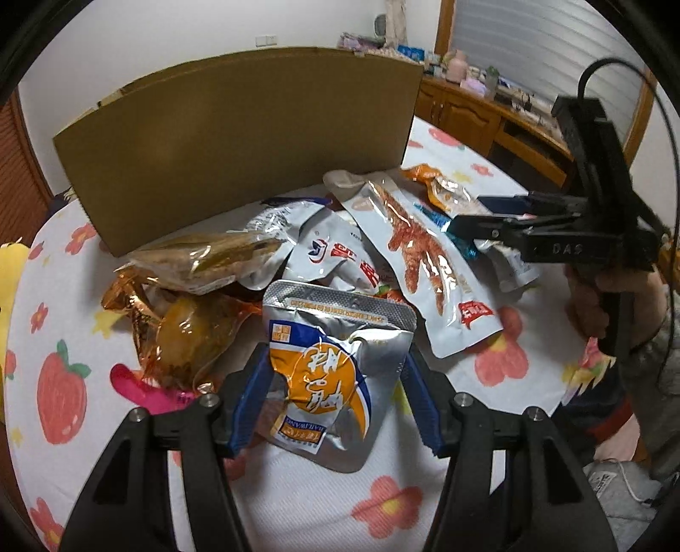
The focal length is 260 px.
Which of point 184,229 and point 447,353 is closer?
point 447,353

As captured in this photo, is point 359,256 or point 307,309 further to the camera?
point 359,256

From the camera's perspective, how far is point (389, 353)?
0.331 ft

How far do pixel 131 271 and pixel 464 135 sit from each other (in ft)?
4.98

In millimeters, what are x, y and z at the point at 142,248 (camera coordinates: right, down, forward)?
(-162, -28, 171)

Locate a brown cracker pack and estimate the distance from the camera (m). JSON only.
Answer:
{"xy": [204, 259], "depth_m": 0.106}

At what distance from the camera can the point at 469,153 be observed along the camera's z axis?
33.4 cm

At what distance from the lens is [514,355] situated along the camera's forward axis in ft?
0.46

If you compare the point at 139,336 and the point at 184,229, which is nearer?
the point at 139,336

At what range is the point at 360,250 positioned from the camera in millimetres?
166

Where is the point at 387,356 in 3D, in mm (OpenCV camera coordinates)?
(20, 30, 101)

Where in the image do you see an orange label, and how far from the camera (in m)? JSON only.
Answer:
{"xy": [332, 378], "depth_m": 0.096}

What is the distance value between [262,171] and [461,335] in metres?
0.18

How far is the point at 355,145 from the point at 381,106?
4.5cm

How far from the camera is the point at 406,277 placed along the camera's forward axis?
0.479 feet

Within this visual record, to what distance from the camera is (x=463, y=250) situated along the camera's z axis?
0.598ft

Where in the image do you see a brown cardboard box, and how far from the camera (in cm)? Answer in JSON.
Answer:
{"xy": [238, 145], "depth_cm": 16.0}

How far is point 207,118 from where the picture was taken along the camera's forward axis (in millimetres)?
131

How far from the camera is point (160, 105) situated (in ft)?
0.34

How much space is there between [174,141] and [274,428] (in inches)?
7.08
